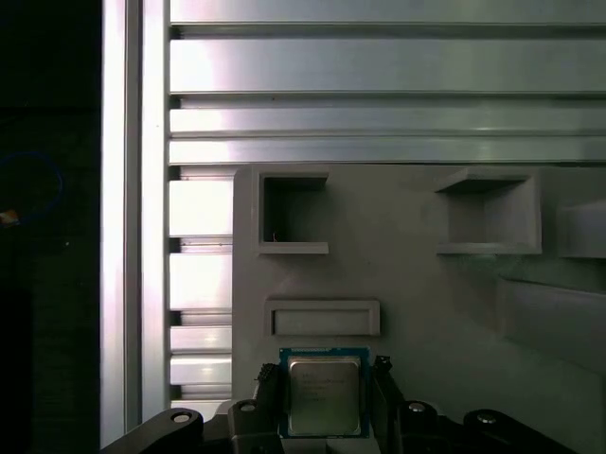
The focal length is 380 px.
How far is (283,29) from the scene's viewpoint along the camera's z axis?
213mm

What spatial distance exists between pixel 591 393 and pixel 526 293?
0.258 ft

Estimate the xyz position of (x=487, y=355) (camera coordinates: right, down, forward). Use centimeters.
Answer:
(9.9, 6.6, 20.0)

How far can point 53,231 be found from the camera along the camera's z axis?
3.439 feet

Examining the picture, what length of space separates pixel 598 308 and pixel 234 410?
0.438ft

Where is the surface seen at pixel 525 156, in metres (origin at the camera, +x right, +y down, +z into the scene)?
(0.127, -0.043, 0.210)

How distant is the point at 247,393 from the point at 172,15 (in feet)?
0.701

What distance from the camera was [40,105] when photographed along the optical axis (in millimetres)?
1058

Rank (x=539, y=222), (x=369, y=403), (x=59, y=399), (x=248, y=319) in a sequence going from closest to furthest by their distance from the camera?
(x=369, y=403) → (x=539, y=222) → (x=248, y=319) → (x=59, y=399)

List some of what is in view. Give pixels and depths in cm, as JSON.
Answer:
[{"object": "cpu", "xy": [324, 398], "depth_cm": 13.9}, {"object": "grey parts fixture", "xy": [407, 285], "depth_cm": 20.0}]

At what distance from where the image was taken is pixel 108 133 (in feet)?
0.674

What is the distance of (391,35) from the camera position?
0.214 meters

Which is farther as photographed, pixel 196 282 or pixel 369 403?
pixel 196 282

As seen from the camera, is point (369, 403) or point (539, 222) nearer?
point (369, 403)

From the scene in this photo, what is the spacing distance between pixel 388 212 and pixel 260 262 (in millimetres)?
73

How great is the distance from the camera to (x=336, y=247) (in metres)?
0.200

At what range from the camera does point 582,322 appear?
14.4cm

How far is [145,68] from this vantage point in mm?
209
